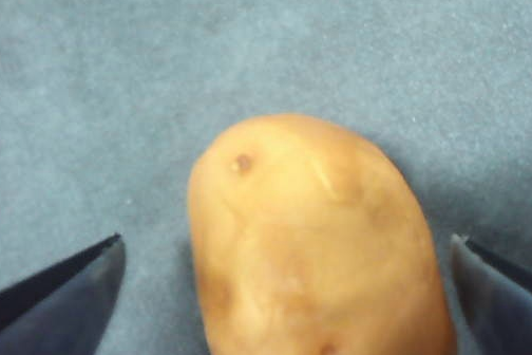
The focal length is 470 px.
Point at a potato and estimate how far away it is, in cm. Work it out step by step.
Location: (315, 263)
Edge pixels: (196, 281), (434, 253)
Span in pixels = sqrt((434 - 196)**2 + (281 - 253)**2) = 240 px
Actual span ~ 6.1 cm
Distance from the camera = focal length * actual span / span in pixels = 470 * 6.1 / 240 = 11.9 cm
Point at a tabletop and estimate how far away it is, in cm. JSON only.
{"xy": [267, 8], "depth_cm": 18.6}
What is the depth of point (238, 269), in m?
0.12
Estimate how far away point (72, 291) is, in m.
0.10
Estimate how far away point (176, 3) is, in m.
0.19
